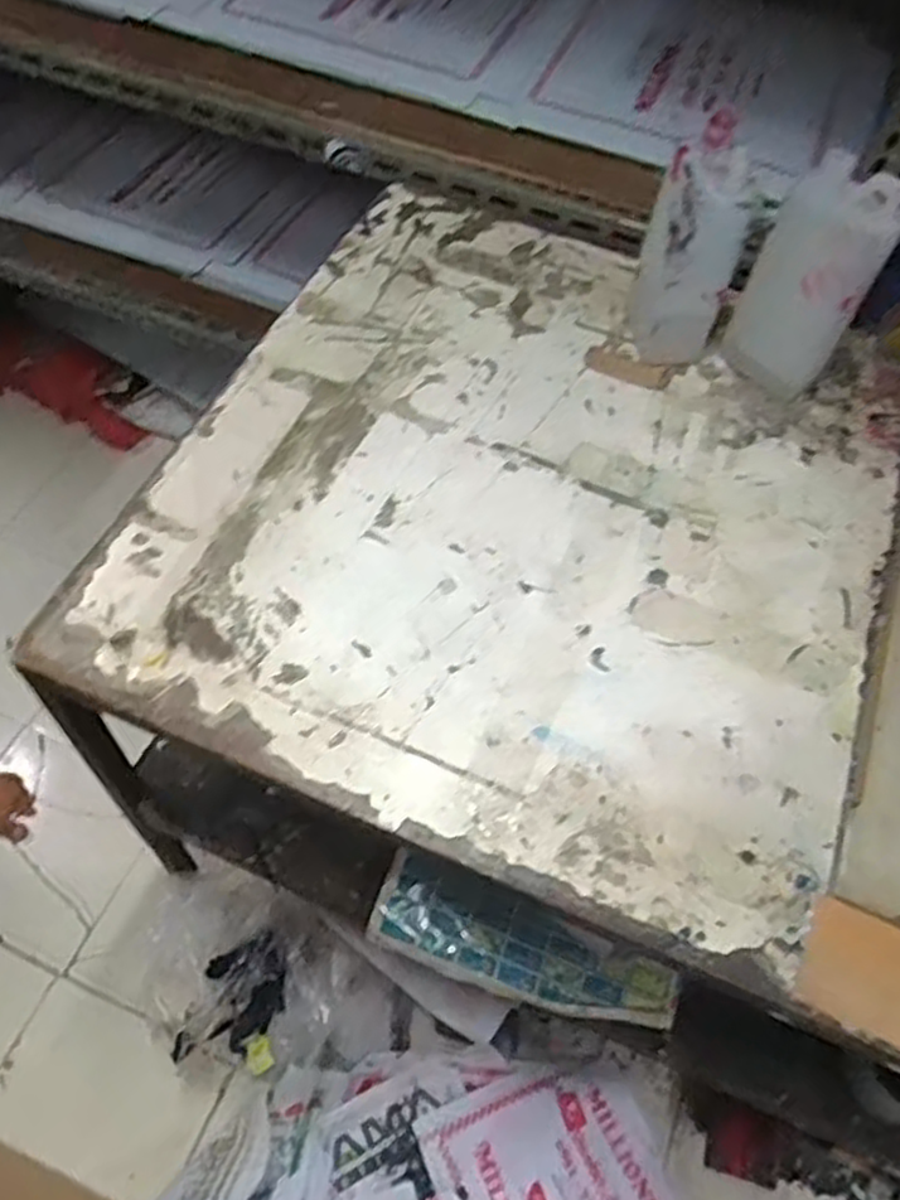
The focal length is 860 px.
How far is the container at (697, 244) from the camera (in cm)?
83.5
